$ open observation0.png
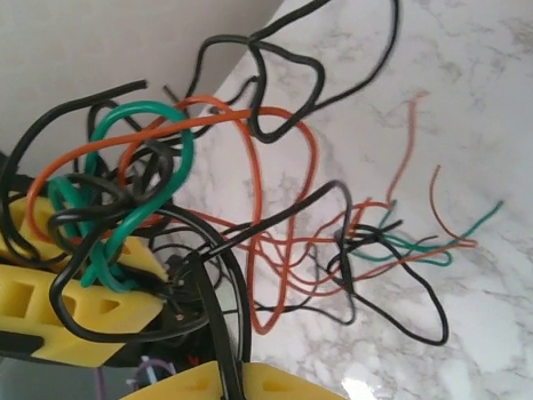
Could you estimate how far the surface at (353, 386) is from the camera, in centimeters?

about 35.6 cm

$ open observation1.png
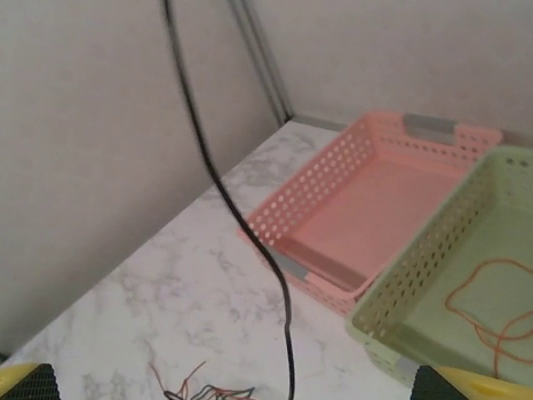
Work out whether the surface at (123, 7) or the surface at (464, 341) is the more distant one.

the surface at (123, 7)

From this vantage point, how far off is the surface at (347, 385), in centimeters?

about 47.5 cm

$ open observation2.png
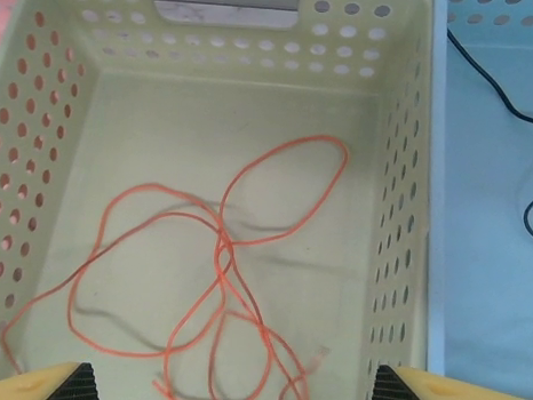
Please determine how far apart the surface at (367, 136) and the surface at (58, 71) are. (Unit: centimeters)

about 18.8 cm

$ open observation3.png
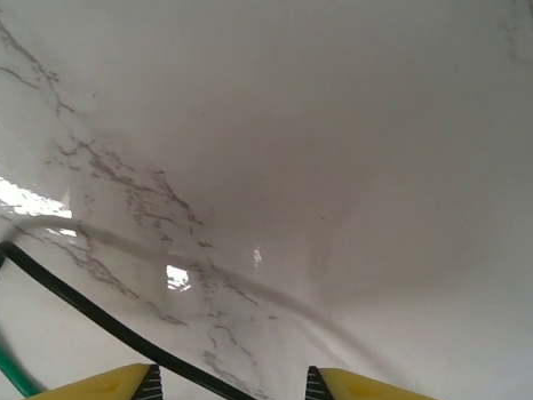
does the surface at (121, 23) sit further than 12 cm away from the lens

no

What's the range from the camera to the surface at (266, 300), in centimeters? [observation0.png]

about 44.0 cm

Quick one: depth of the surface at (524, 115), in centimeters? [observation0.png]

about 34.9 cm

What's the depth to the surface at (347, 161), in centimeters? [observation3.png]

about 9.5 cm

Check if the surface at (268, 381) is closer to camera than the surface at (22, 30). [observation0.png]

yes

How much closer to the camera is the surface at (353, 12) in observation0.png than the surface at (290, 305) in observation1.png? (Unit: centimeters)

7.7 cm

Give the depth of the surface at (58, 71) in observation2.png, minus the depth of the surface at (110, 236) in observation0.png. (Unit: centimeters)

13.2 cm

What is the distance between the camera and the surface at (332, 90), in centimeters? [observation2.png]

about 28.5 cm

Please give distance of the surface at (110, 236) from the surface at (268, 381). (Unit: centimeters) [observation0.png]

about 7.0 cm

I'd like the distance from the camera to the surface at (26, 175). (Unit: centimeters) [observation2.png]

about 24.1 cm

